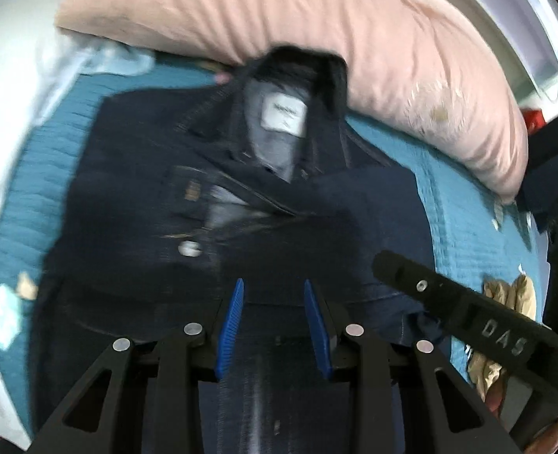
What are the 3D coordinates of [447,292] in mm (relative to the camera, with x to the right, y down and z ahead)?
(87, 34, 98)

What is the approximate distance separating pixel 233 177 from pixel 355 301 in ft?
0.595

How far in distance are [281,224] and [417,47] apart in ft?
0.961

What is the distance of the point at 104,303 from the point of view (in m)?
0.161

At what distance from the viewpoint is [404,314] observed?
253mm

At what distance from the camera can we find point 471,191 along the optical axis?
15.60 inches

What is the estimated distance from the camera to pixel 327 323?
0.271 feet

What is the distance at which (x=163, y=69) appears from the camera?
0.808ft

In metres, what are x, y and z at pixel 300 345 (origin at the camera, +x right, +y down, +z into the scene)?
(0.022, 0.116, 0.215)

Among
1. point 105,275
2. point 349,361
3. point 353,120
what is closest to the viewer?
point 349,361

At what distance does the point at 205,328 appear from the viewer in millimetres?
78

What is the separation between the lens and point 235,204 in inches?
8.82

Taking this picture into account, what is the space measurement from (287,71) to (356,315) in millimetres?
286

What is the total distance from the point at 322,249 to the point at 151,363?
7.88 inches

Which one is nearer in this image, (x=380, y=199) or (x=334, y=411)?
(x=334, y=411)

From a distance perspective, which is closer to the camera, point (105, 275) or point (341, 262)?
point (105, 275)

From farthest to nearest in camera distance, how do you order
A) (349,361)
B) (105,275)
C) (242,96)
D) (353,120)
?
(353,120)
(242,96)
(105,275)
(349,361)

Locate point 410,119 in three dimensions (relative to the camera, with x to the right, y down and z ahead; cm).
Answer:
(19.6, -15.9, 29.2)

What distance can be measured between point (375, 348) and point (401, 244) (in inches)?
9.45

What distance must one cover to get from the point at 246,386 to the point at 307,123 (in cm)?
29.2

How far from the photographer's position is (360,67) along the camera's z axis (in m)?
0.230

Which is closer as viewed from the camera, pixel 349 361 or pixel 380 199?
pixel 349 361

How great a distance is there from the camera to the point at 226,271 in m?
0.207
